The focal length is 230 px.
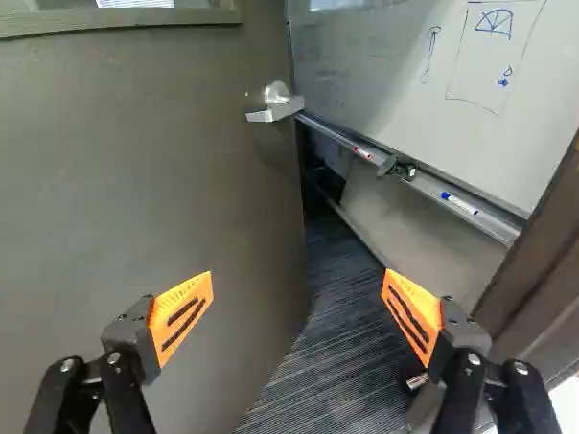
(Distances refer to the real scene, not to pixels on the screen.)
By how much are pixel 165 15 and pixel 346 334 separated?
1187mm

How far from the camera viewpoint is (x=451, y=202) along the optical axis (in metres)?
0.680

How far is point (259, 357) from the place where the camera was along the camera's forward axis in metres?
0.810

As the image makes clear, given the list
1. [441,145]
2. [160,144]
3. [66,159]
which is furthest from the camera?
[441,145]

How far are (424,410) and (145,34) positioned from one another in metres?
1.051

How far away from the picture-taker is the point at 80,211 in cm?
31.2

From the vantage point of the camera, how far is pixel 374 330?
1.039 metres

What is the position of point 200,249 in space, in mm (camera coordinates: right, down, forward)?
(-192, 71, 493)

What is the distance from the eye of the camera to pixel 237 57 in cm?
43.9

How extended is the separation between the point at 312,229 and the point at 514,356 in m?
1.382

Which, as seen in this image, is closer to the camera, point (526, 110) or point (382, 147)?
point (526, 110)

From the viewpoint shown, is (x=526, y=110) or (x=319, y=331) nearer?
(x=526, y=110)

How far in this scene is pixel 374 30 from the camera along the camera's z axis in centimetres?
88.5

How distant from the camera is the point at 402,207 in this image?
1.116 metres

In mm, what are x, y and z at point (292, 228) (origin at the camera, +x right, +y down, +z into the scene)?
(11, 40, 771)

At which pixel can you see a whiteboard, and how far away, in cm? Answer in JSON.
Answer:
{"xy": [437, 71], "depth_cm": 67.8}

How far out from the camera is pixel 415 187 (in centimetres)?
79.5

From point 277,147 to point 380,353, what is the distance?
0.948 meters
